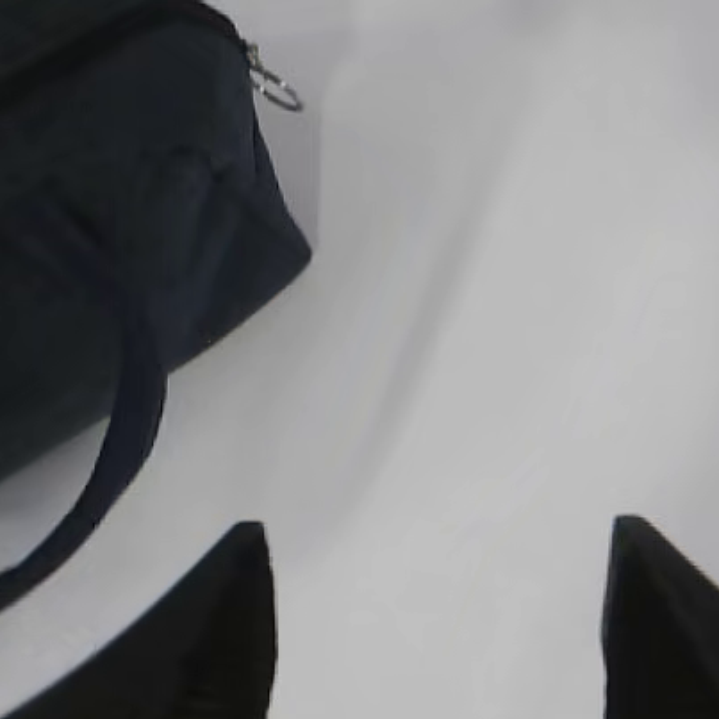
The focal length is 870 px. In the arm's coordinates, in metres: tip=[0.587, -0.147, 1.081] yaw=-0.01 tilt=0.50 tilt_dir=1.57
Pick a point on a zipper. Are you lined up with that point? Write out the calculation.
Zipper: pixel (95, 43)
Going straight down, the gripper lands at: (423, 491)
Error right in the picture ≈ -0.102 m
Error up in the picture ≈ 0.146 m
Picture right, in the arm's axes = (cos(yaw), sin(yaw)) = (cos(-0.01), sin(-0.01)) = (1.000, -0.010)
Picture up, in the arm's axes = (-sin(yaw), cos(yaw)) = (0.010, 1.000)
Move = error right * picture right + error up * picture up = -0.102 * (1.000, -0.010) + 0.146 * (0.010, 1.000) = (-0.101, 0.147) m
Target = tip + move = (0.587, -0.147) + (-0.101, 0.147) = (0.486, 0.000) m
Length of the move = sqrt((-0.101)^2 + 0.147^2) = 0.178 m
Lined up (within 0.02 m)? 0.178 >= 0.02, so no
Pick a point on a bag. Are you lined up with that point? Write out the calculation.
Bag: pixel (79, 222)
Going straight down, the gripper lands at: (423, 491)
Error right in the picture ≈ -0.108 m
Error up in the picture ≈ 0.091 m
Picture right, in the arm's axes = (cos(yaw), sin(yaw)) = (cos(-0.01), sin(-0.01)) = (1.000, -0.010)
Picture up, in the arm's axes = (-sin(yaw), cos(yaw)) = (0.010, 1.000)
Move = error right * picture right + error up * picture up = -0.108 * (1.000, -0.010) + 0.091 * (0.010, 1.000) = (-0.107, 0.092) m
Target = tip + move = (0.587, -0.147) + (-0.107, 0.092) = (0.480, -0.055) m
Length of the move = sqrt((-0.107)^2 + 0.092^2) = 0.141 m
Lined up (within 0.02 m)? 0.141 >= 0.02, so no
